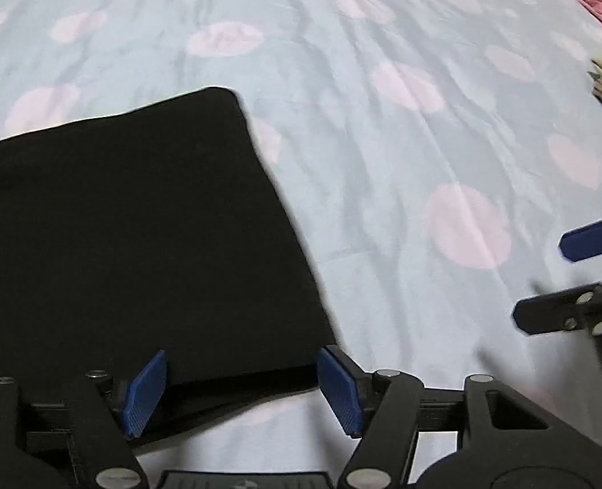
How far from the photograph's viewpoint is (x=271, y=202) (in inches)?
10.54

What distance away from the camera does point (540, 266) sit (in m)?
0.28

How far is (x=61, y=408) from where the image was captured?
0.271 feet

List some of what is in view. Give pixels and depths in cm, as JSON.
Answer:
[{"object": "black folded garment", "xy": [42, 249], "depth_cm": 23.0}]

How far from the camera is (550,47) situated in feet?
1.51

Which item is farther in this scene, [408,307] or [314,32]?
[314,32]

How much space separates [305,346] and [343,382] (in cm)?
10.2

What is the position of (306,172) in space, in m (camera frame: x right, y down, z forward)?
(0.005, -0.049, 0.295)

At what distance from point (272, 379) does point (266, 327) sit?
1.09 inches

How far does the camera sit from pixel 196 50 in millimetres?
357

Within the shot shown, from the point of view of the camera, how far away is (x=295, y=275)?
242 mm

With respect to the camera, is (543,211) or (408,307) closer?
(408,307)

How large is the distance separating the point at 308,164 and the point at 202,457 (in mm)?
200

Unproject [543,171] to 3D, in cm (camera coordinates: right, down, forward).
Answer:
(21.3, -6.4, 33.1)

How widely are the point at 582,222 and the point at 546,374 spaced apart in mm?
146

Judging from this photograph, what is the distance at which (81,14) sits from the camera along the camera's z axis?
0.39 meters

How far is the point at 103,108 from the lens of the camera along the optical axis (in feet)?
1.02

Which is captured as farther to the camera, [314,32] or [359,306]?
[314,32]
